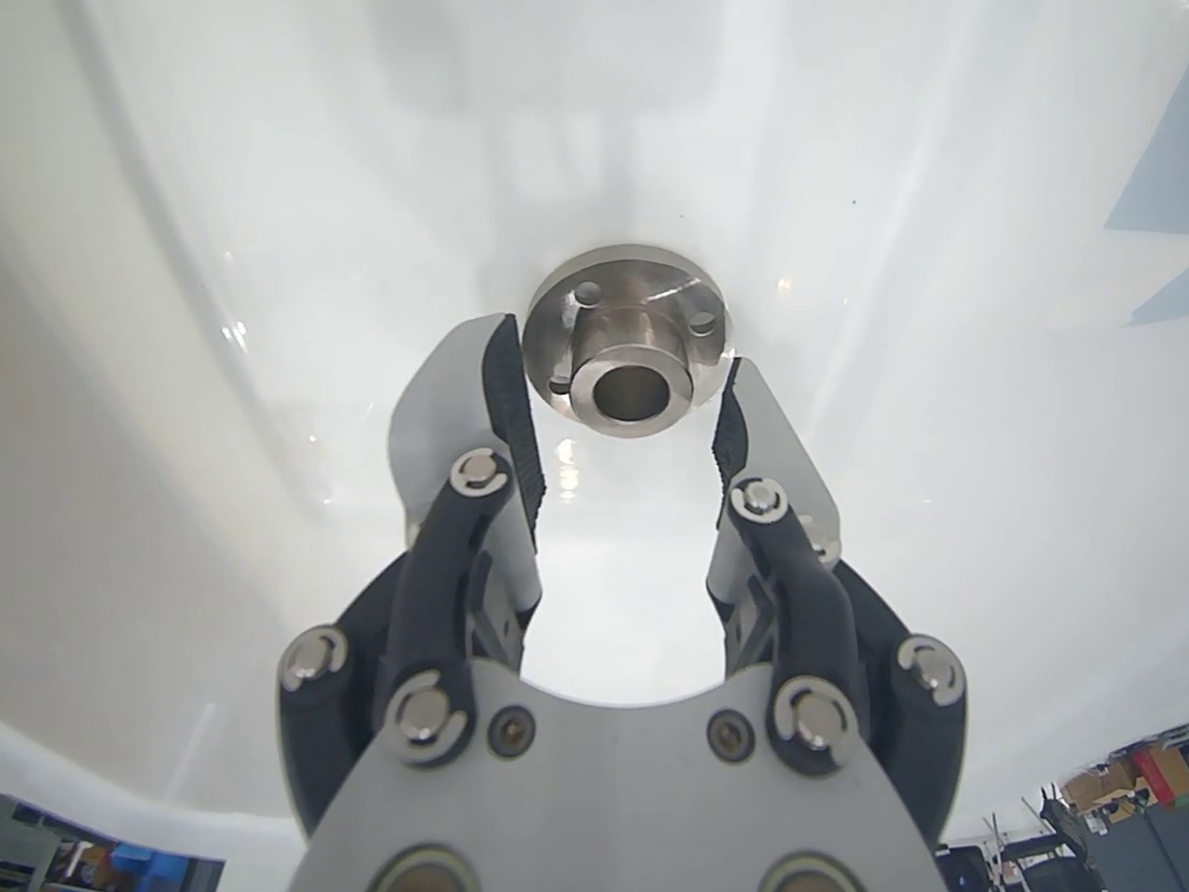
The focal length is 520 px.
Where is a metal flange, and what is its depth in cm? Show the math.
Pixel: (624, 340)
Edges: (618, 245), (633, 438)
Size in pixels = sqrt((633 - 618)^2 + (438 - 245)^2) = 194 px
Physical size ≈ 4.8 cm
Depth = focal length * physical size / size in pixels = 520 * 4.8 / 194 = 12.9 cm
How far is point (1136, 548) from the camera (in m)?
0.239
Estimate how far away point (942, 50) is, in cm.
10.2
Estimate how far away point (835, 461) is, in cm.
17.9
